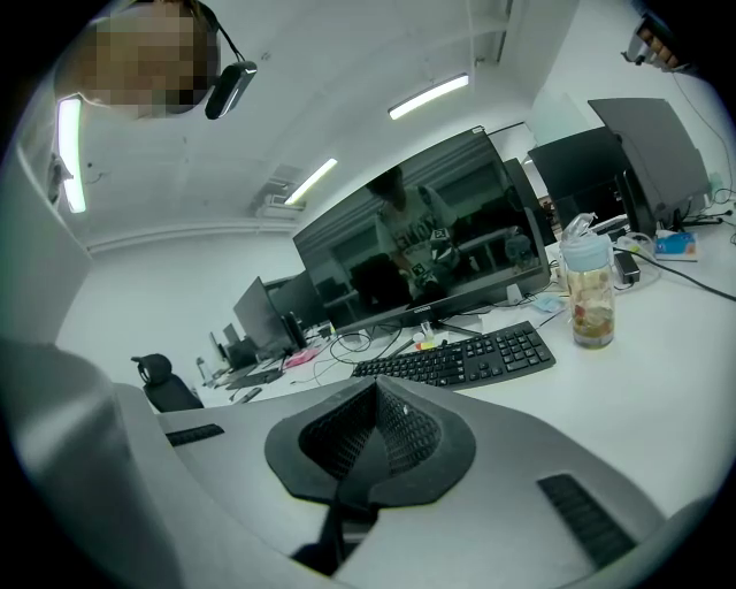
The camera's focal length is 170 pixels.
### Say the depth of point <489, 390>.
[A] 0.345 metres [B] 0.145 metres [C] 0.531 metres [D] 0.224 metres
[D] 0.224 metres

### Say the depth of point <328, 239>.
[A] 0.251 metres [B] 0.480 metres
[B] 0.480 metres

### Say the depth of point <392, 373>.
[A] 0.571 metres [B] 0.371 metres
[B] 0.371 metres

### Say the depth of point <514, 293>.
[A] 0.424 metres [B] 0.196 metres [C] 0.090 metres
[A] 0.424 metres

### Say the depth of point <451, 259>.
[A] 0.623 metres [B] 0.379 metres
[B] 0.379 metres

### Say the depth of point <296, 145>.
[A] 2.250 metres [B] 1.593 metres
[A] 2.250 metres

